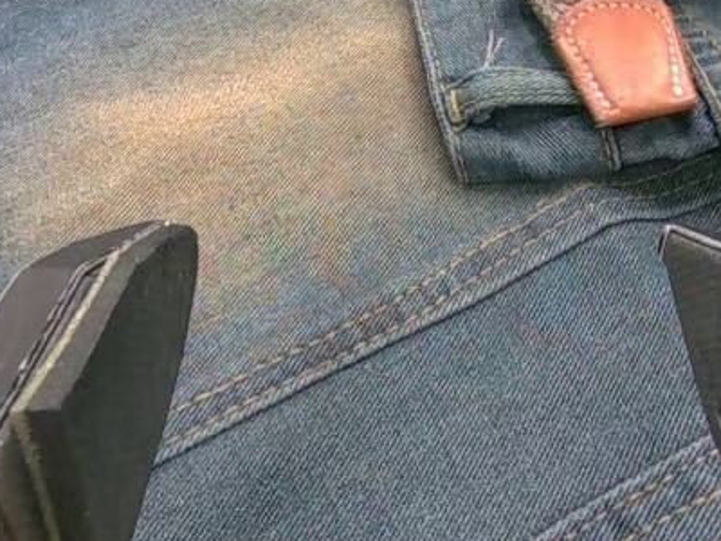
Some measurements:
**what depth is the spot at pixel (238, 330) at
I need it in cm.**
Around 16.6 centimeters

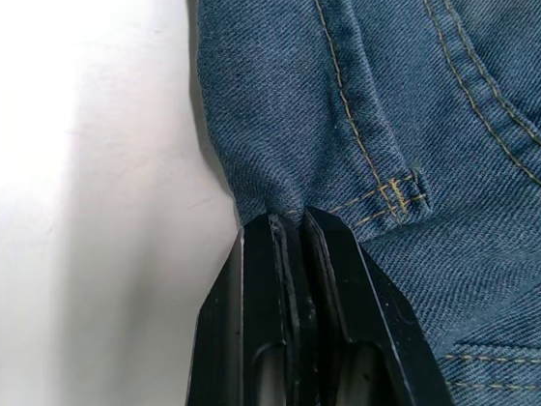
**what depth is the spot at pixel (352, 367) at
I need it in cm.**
Around 5.8 centimeters

